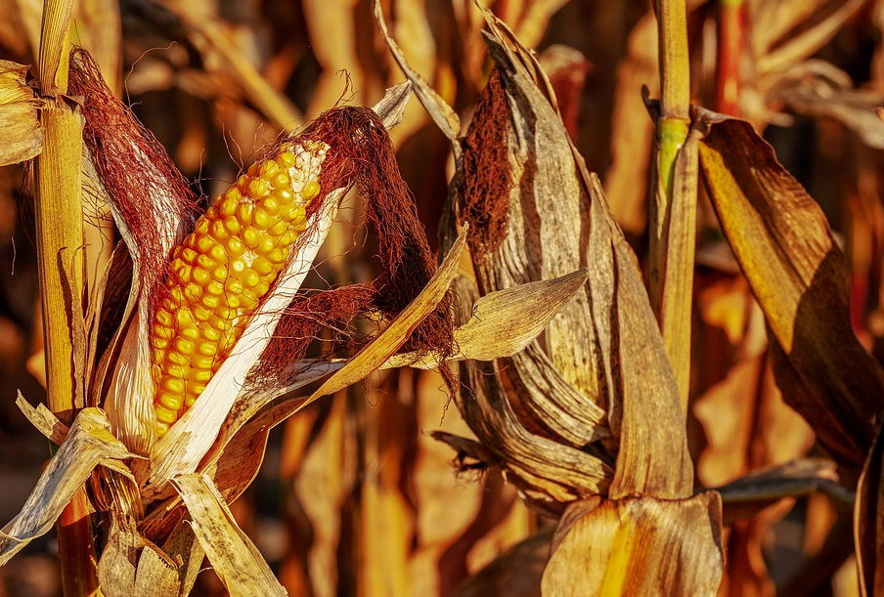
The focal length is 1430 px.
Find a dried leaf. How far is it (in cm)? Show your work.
Position in the image: (504, 322)
Opposite edges: (382, 367), (584, 281)
Apparent size = √((584 - 382)² + (367 - 281)²) = 220 px
Actual size ≈ 10.6 cm
Depth = focal length · actual size / apparent size = 1430 · 10.6 / 220 = 68.9 cm
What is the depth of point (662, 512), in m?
0.78
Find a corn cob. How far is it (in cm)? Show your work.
Position in the image: (228, 273)
Opposite edges: (157, 434), (307, 141)
Apparent size = √((307 - 157)² + (434 - 141)²) = 329 px
Actual size ≈ 14.9 cm
Depth = focal length · actual size / apparent size = 1430 · 14.9 / 329 = 64.8 cm
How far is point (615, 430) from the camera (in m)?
0.77
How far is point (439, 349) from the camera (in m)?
0.69
